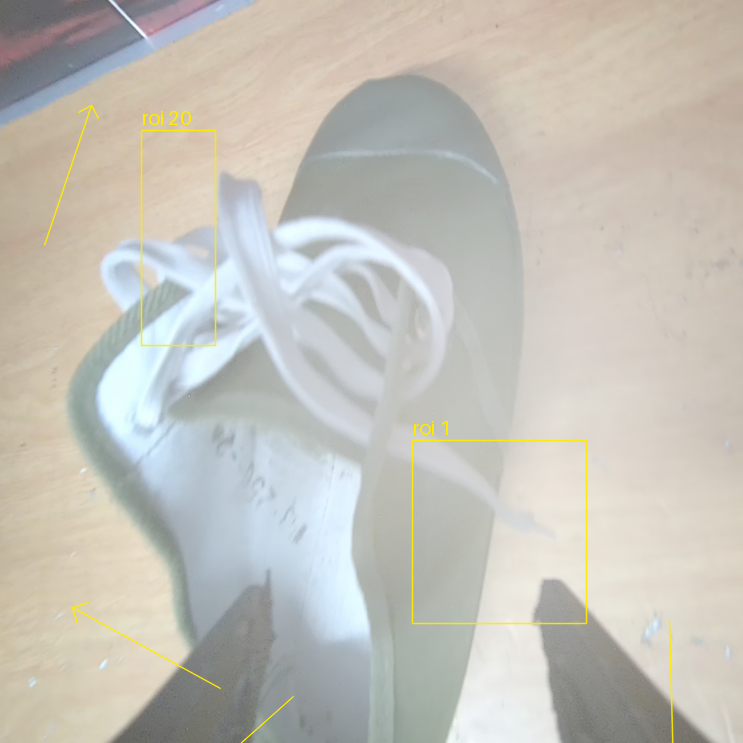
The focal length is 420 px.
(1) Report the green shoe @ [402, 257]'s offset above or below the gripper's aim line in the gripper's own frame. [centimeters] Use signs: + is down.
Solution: -6.5
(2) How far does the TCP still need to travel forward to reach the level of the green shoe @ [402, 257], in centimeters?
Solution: 3.8
